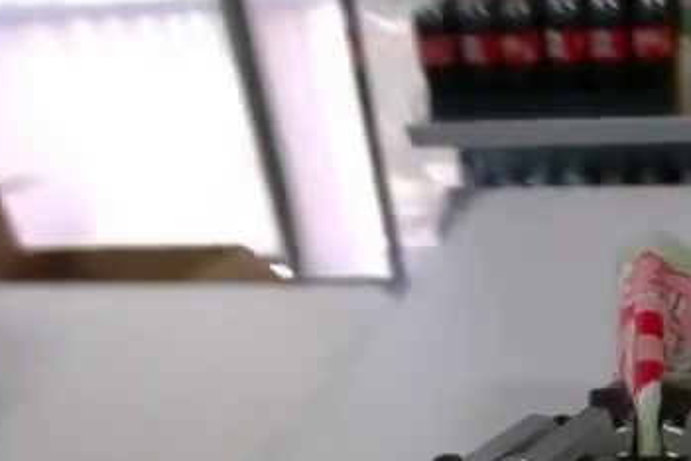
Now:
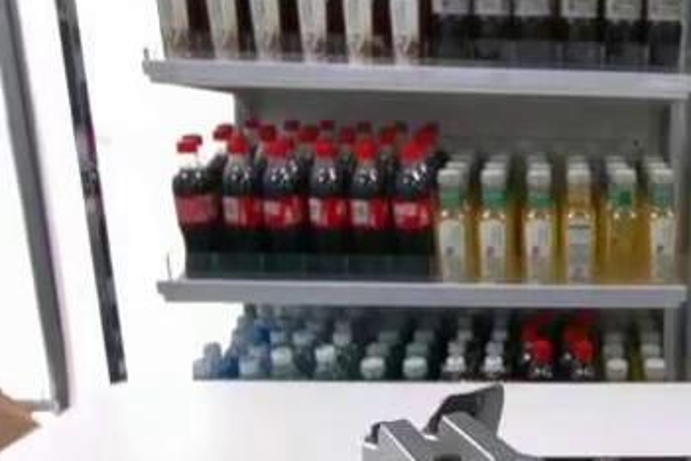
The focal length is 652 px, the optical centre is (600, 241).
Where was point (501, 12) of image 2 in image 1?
out of view
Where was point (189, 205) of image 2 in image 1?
[430, 46]
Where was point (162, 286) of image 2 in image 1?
[409, 131]
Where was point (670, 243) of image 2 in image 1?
out of view
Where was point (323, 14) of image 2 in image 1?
out of view
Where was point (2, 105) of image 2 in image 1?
out of view
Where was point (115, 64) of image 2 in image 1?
out of view
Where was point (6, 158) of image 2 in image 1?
[219, 28]
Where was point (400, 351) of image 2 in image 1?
hidden
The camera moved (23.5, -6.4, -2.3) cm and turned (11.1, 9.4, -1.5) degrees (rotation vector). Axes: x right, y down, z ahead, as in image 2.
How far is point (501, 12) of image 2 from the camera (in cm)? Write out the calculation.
Same point in image 1: out of view, so can't triangulate
Depth by eye ≈ 107.1 cm
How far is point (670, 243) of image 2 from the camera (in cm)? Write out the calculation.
Same point in image 1: out of view, so can't triangulate
Depth by eye ≈ 112.6 cm
